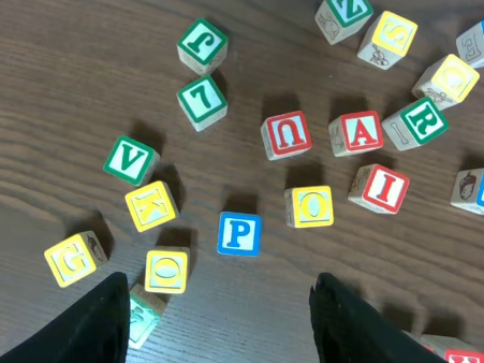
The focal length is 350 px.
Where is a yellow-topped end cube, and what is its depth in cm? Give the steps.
Location: (152, 207)
Edge pixels: (131, 213), (171, 197)
Size in the image = √((171 − 131)² + (213 − 197)²) = 43 px
True size ≈ 3.2 cm
Depth = focal length × true size / size in the image = 350 × 3.2 / 43 = 26.0 cm
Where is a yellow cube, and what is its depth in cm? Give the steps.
Location: (307, 200)
Edge pixels: (307, 187), (311, 227)
Size in the image = √((311 − 307)² + (227 − 187)²) = 40 px
True size ≈ 2.9 cm
Depth = focal length × true size / size in the image = 350 × 2.9 / 40 = 25.4 cm
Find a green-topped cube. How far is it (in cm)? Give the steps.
Location: (202, 101)
Edge pixels: (186, 113), (220, 91)
Size in the image = √((220 − 186)² + (113 − 91)²) = 40 px
True size ≈ 3.1 cm
Depth = focal length × true size / size in the image = 350 × 3.1 / 40 = 27.1 cm
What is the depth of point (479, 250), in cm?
28.9
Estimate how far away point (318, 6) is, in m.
0.307
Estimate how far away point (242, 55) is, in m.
0.301
